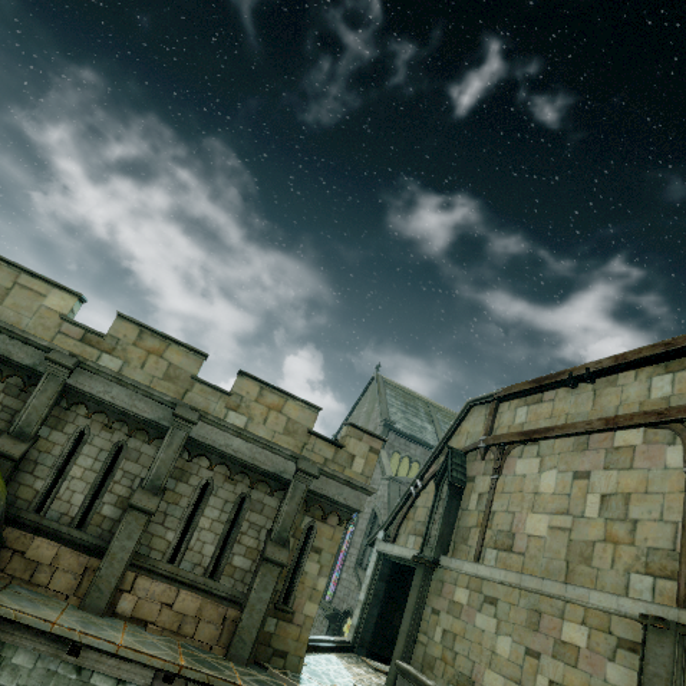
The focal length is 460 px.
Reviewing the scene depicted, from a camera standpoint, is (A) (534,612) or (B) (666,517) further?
(A) (534,612)

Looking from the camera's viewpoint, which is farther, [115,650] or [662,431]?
[662,431]

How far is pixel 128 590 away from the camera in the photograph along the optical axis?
994cm

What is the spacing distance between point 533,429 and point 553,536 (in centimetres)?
325

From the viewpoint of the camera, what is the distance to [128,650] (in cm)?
826

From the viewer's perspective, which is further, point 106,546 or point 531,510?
point 531,510

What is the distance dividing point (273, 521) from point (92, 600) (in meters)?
4.50

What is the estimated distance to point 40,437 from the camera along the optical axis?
10.3 metres

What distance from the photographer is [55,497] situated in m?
10.1

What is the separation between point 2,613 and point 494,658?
10.9 m

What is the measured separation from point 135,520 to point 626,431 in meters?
11.9

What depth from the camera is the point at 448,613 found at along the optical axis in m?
13.2

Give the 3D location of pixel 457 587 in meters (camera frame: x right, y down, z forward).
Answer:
(3.34, 7.31, 13.40)

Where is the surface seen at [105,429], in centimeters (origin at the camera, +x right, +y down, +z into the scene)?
(-596, 222, 1094)

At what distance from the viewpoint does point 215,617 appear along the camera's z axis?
10461mm

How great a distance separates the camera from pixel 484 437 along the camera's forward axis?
16.0m

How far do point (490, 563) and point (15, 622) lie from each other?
38.4ft

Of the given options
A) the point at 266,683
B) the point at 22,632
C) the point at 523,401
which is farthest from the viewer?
the point at 523,401

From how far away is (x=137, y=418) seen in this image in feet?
36.9

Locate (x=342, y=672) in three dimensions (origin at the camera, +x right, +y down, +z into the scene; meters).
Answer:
(-0.04, 9.83, 13.01)

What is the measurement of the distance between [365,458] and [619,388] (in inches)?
270

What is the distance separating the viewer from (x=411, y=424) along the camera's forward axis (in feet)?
133

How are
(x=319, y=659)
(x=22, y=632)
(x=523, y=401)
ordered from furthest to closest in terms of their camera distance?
(x=523, y=401) > (x=319, y=659) > (x=22, y=632)
